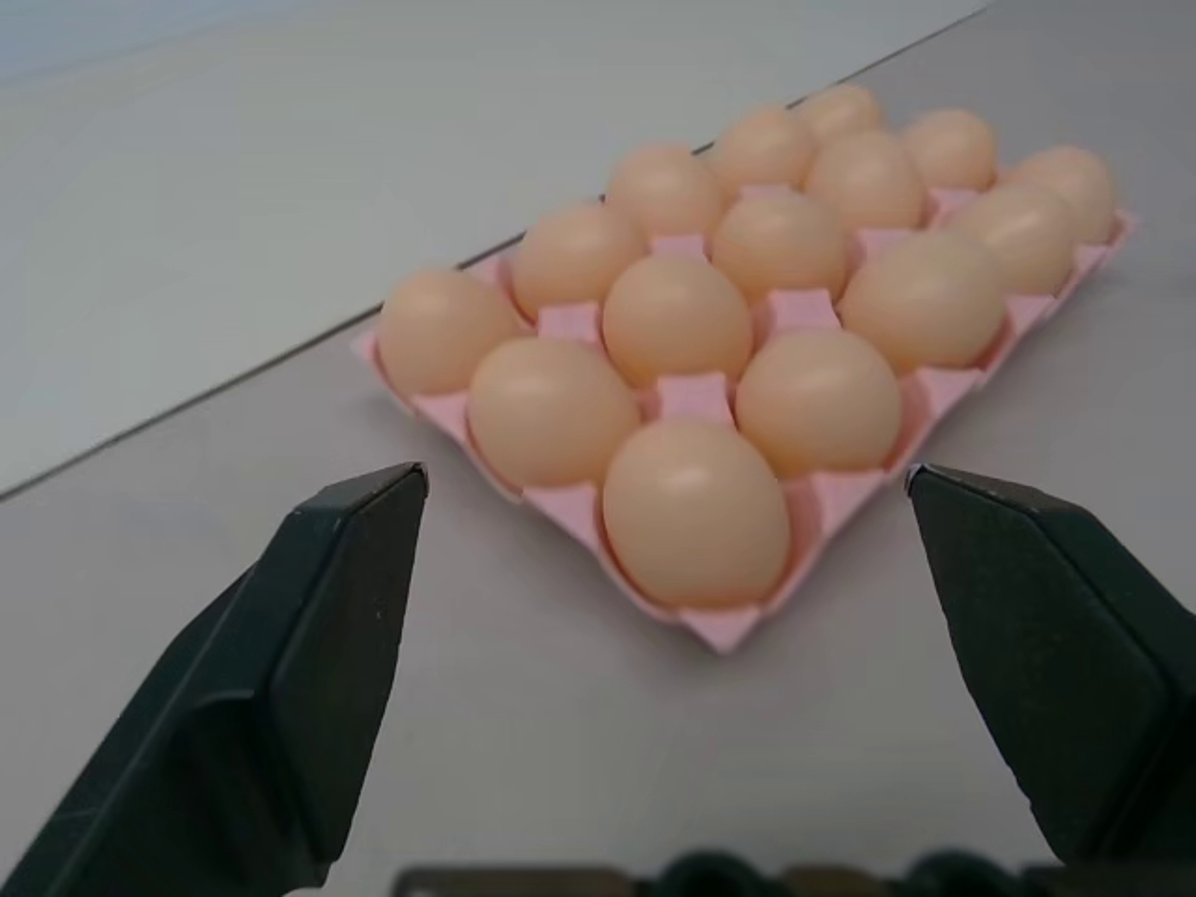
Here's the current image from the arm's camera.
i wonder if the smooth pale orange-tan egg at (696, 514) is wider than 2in No.
